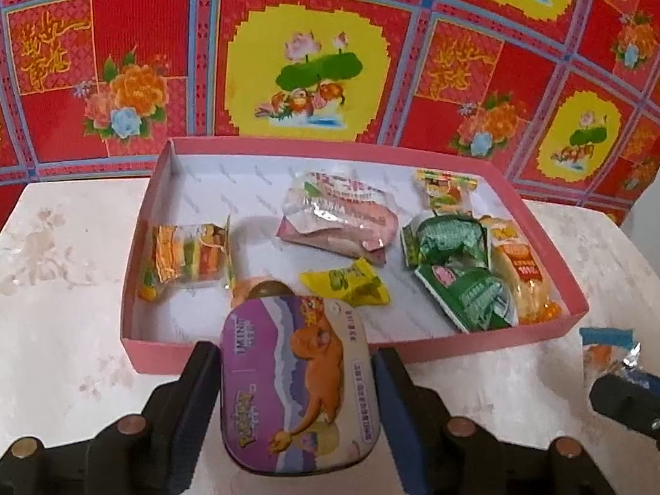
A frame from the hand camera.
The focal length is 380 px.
With respect to the picture, does the pink box at 204,178 head down or up to reach the purple mint tin at 300,398?
down
Based on the image, is the purple mint tin at 300,398 more than 10 centimetres across? Answer yes or no.
no
Compared with the pink box at 204,178, is the purple mint tin at 300,398 closer to the camera or farther from it?
closer
answer left or right: which way must the pink box at 204,178 move to be horizontally centred in the image?
right
